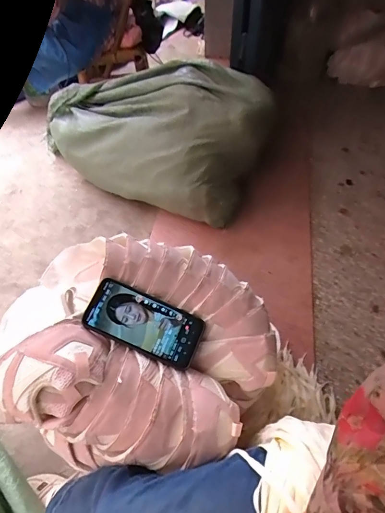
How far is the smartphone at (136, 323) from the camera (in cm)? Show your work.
Edges: (91, 299), (197, 347)
Real size across the line of sight ≈ 16.8 cm
Apparent size = √((197 - 91)² + (347 - 299)²) = 116 px
Focal length ≈ 350 px
Depth = focal length × real size / apparent size = 350 × 16.8 / 116 = 50.7 cm
